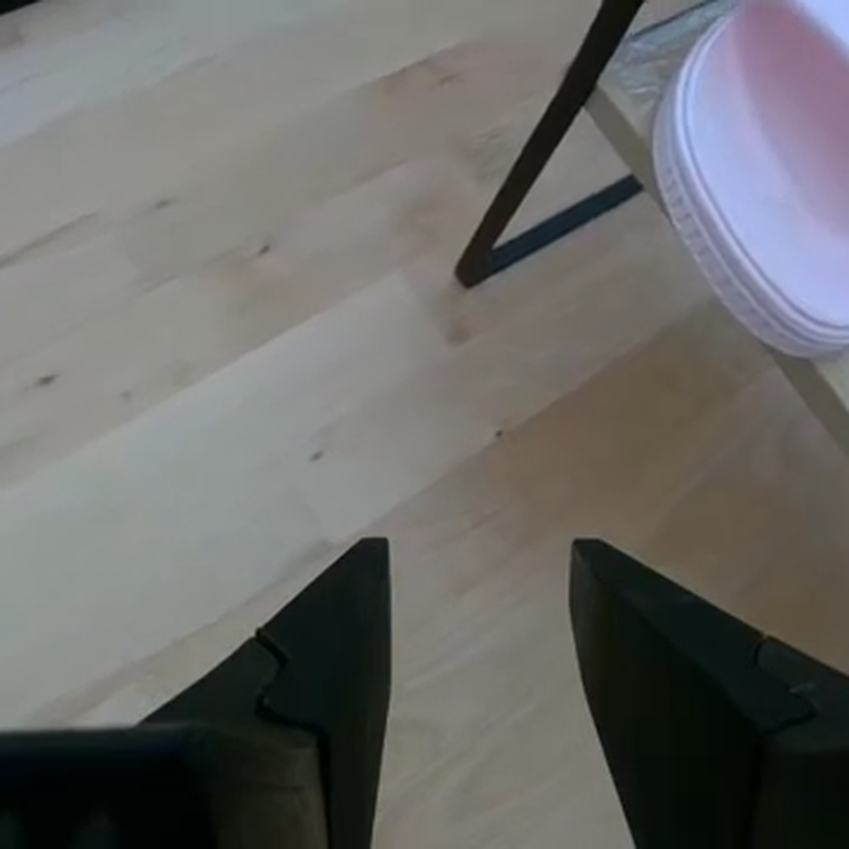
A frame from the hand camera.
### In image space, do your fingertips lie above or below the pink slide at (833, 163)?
below

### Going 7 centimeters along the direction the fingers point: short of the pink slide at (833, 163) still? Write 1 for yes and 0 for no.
1

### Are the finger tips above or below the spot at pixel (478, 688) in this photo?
above

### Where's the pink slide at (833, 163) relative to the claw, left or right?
right

